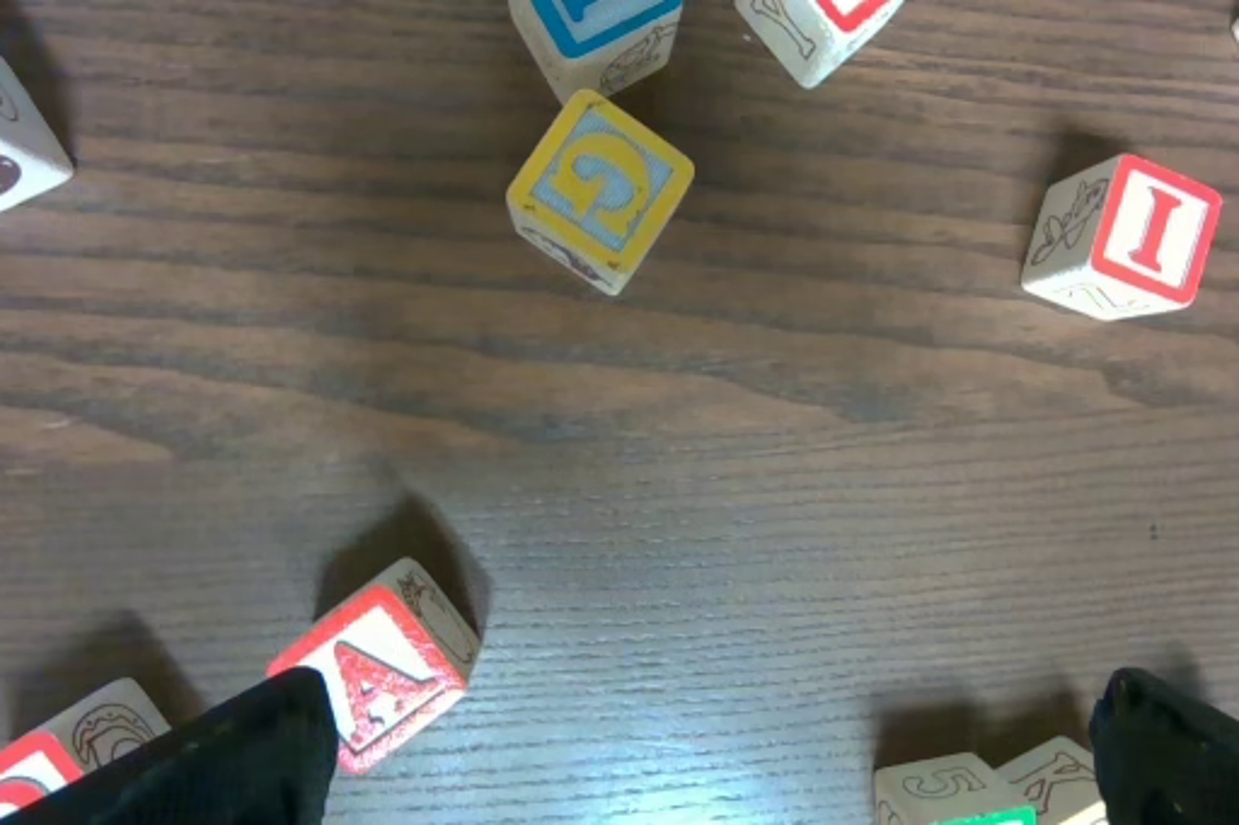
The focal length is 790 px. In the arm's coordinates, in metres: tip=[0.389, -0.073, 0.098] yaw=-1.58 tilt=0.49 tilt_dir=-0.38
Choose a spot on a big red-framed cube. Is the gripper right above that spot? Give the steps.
Big red-framed cube: at (32, 765)
Going straight down, the gripper lands at: (624, 568)
Error right in the picture ~ -0.117 m
Error up in the picture ~ -0.032 m
Picture right, in the arm's axes = (cos(yaw), sin(yaw)) = (cos(-1.58), sin(-1.58)) = (-0.009, -1.000)
Picture up, in the arm's axes = (-sin(yaw), cos(yaw)) = (1.000, -0.009)
Move = error right * picture right + error up * picture up = -0.117 * (-0.009, -1.000) + (-0.032) * (1.000, -0.009) = (-0.031, 0.117) m
Target = tip + move = (0.389, -0.073) + (-0.031, 0.117) = (0.358, 0.044) m
Distance to move = sqrt((-0.031)**2 + 0.117**2) = 0.121 m
Lined up (within 0.02 m)? 0.121 >= 0.02, so no
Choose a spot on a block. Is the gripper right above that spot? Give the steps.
Block: at (601, 182)
Going straight down, the gripper lands at: (624, 568)
Error right in the picture ~ -0.009 m
Error up in the picture ~ 0.087 m
Picture right, in the arm's axes = (cos(yaw), sin(yaw)) = (cos(-1.58), sin(-1.58)) = (-0.009, -1.000)
Picture up, in the arm's axes = (-sin(yaw), cos(yaw)) = (1.000, -0.009)
Move = error right * picture right + error up * picture up = -0.009 * (-0.009, -1.000) + 0.087 * (1.000, -0.009) = (0.087, 0.008) m
Target = tip + move = (0.389, -0.073) + (0.087, 0.008) = (0.476, -0.065) m
Distance to move = sqrt(0.087**2 + 0.008**2) = 0.087 m
Lined up (within 0.02 m)? 0.087 >= 0.02, so no
